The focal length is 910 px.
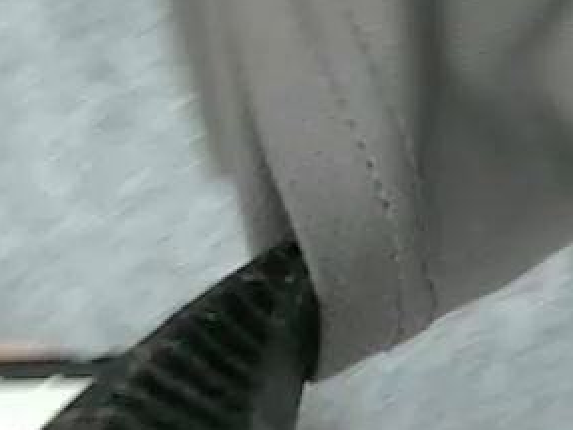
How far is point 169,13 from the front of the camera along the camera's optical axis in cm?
19.7

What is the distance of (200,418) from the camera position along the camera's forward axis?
0.330 ft

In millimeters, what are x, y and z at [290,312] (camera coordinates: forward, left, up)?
(121, -1, -13)

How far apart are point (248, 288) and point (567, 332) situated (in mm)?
128

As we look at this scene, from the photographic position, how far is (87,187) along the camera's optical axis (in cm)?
22.1

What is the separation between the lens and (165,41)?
0.200 m

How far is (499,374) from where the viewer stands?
23.4 cm

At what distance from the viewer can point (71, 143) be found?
21.5 centimetres

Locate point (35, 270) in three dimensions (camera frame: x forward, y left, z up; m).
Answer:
(0.234, 0.060, -0.013)

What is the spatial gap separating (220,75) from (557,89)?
7.1cm

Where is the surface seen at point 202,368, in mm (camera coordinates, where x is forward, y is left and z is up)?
(107, 9, -17)

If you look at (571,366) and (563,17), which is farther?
(571,366)

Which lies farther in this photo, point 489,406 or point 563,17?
point 489,406

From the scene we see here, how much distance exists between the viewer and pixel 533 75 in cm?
18.1

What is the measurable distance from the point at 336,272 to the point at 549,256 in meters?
0.095

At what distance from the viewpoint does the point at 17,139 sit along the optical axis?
0.217 meters

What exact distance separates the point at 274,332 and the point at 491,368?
13.1cm

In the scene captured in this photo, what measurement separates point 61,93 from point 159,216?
0.036m

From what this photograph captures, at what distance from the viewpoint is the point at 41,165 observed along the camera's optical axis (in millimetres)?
219
